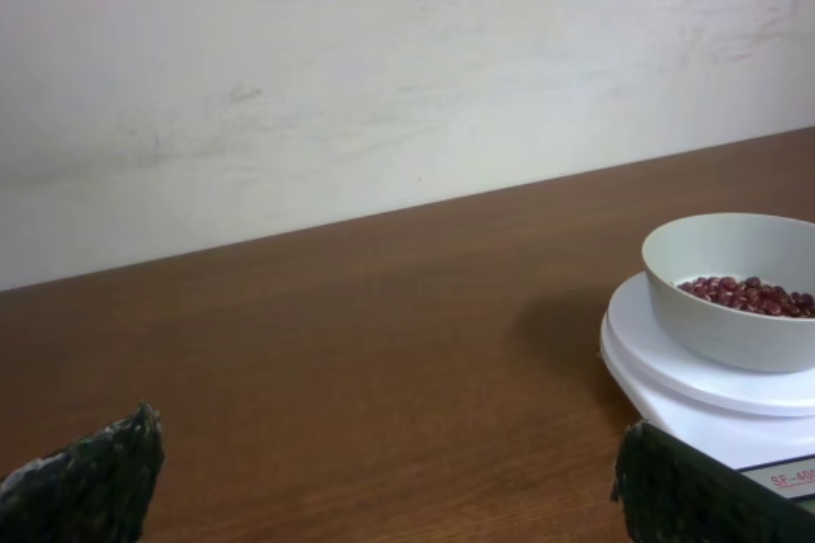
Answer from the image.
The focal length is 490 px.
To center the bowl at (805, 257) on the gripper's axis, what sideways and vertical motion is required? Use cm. It's 25.4 centimeters to the right and 5.2 centimeters down.
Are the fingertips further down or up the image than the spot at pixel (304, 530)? In the image, the fingertips appear further up.
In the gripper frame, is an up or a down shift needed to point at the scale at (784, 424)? You'd move down.
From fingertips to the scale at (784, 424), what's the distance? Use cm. Roughly 26.2 centimeters.
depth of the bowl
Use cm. It's roughly 30.2 centimeters from the lens.
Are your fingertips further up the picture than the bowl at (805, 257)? No.
